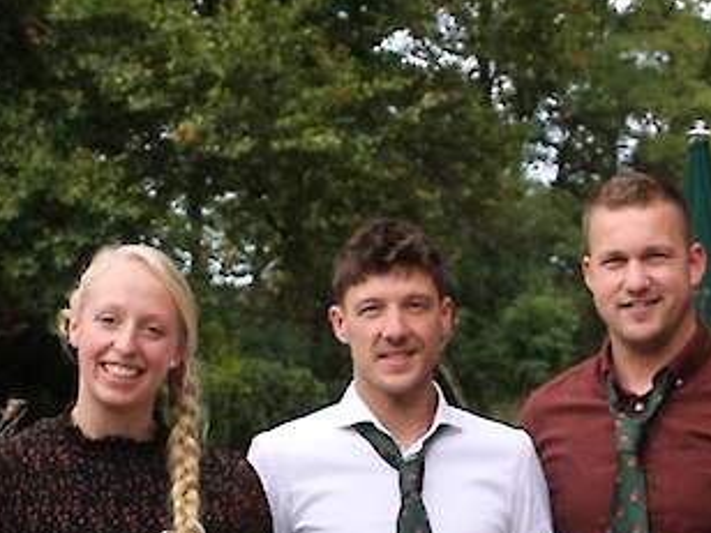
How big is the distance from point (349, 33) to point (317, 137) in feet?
14.2

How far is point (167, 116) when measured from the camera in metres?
19.0

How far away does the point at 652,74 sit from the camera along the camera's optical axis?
115ft

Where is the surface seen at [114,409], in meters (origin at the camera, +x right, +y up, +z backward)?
(-0.40, -0.23, -3.30)

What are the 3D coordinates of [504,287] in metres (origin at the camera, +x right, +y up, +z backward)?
(2.50, -0.35, -34.03)

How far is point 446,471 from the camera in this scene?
140 inches

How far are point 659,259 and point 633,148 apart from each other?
32446mm

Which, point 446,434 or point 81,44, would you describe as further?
point 81,44

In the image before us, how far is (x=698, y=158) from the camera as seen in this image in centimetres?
1278

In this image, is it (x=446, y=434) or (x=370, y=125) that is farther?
(x=370, y=125)

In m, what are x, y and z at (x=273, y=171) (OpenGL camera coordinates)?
(-0.77, 0.88, -18.92)

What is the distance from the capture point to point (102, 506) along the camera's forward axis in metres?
3.27

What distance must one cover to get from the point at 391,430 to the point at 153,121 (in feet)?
51.9

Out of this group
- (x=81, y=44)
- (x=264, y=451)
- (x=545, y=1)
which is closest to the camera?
(x=264, y=451)

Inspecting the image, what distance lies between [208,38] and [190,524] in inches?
606

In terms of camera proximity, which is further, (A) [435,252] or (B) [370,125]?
(B) [370,125]

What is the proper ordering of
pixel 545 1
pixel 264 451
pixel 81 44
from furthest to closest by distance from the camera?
pixel 545 1 → pixel 81 44 → pixel 264 451

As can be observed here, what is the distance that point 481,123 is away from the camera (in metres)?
21.4

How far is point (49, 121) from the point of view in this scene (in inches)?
731

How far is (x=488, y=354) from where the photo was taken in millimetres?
32674

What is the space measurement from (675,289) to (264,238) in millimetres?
15545

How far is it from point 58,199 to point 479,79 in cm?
956

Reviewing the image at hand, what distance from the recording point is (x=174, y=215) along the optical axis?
737 inches
